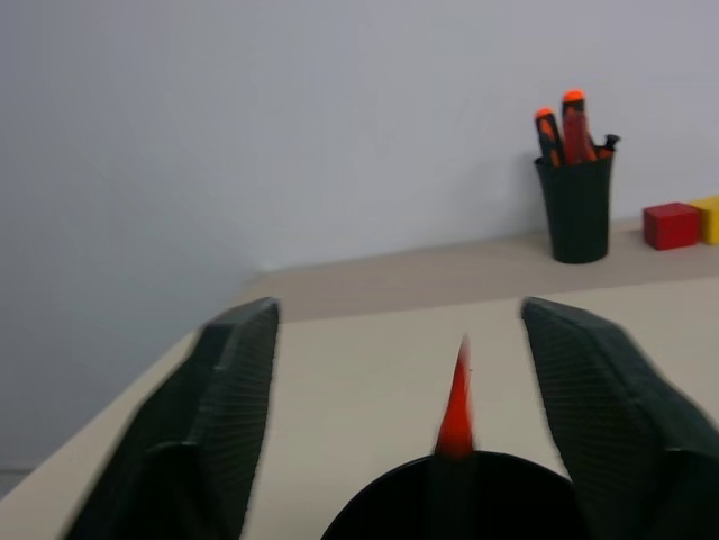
foreground pick, the spot at pixel <554, 339> vs the spot at pixel <216, 413> - The spot at pixel <216, 413>
the spot at pixel <245, 462> camera distance - 2.9 inches
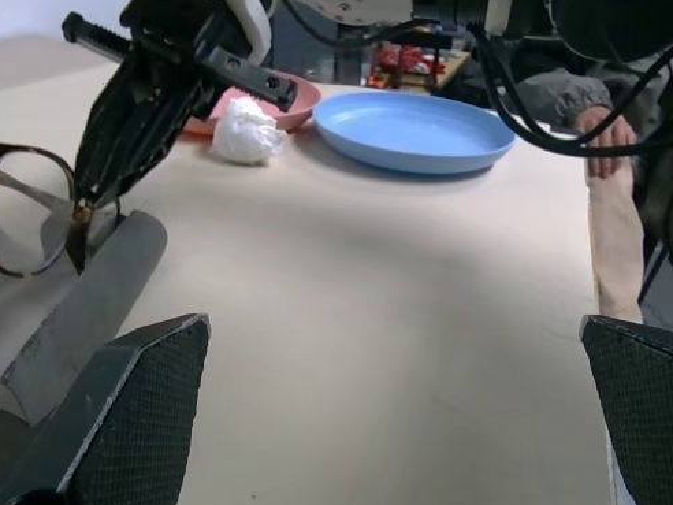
foreground pick, the spot at pixel <240, 281> vs the spot at pixel <160, 415> - The spot at pixel <160, 415>
the spot at pixel <357, 301> camera distance - 11.9 inches
